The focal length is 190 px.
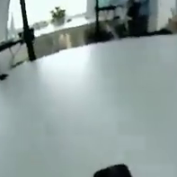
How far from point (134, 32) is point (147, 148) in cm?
239.9

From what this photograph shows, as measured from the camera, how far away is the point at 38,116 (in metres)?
0.332

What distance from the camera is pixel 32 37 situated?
2.997 ft

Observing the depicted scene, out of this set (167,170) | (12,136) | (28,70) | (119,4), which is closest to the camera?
(167,170)

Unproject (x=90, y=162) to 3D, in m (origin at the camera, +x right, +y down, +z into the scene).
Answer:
(0.000, 0.083, 0.206)

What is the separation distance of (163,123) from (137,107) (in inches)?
2.25

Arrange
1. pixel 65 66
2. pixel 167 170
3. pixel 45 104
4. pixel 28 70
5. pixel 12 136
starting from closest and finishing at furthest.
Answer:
pixel 167 170
pixel 12 136
pixel 45 104
pixel 65 66
pixel 28 70

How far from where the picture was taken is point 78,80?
1.457 ft

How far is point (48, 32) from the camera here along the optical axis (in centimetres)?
226.3

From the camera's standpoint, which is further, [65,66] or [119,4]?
[119,4]

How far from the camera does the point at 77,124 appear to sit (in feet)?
0.921

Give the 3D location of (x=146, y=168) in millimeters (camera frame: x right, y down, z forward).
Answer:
(59, 84, 180)

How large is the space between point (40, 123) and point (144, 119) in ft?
0.545

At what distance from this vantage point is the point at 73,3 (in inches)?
135.35

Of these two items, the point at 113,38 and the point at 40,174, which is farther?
the point at 113,38

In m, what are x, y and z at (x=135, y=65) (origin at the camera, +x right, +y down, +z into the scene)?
(0.115, -0.060, 0.478)

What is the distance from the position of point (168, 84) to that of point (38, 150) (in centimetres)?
26.3

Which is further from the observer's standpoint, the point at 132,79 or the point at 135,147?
the point at 132,79

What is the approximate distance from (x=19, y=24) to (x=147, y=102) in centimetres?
330.1

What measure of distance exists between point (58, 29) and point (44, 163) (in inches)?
88.19

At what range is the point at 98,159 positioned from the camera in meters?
0.207

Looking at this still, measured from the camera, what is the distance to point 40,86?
1.518ft

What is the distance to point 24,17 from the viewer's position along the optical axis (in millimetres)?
861
